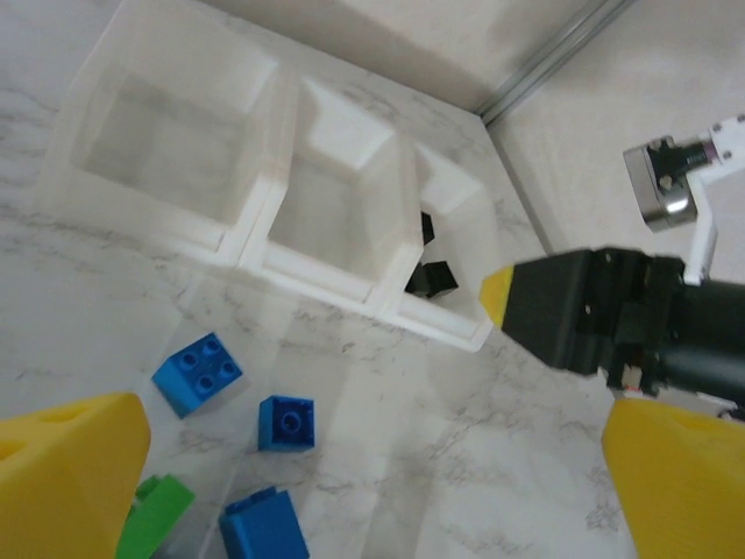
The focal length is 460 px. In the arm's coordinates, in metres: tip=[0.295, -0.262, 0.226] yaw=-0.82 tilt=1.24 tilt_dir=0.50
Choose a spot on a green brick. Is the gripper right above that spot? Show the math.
Green brick: pixel (151, 517)
Where the gripper would land: (144, 523)
Error right in the image: about 0.003 m
Error up in the image: about 0.003 m
Image right, in the arm's axes = (cos(yaw), sin(yaw)) = (cos(-0.82), sin(-0.82)) = (0.682, -0.731)
Image up, in the arm's axes = (-sin(yaw), cos(yaw)) = (0.731, 0.682)
Move = error right * image right + error up * image up = 0.003 * (0.682, -0.731) + 0.003 * (0.731, 0.682) = (0.004, 0.000) m
Goal = tip + move = (0.295, -0.262) + (0.004, 0.000) = (0.299, -0.262) m
Distance to move = sqrt(0.004^2 + 0.000^2) = 0.004 m
Lined up (within 0.02 m)? 0.004 < 0.02, so yes
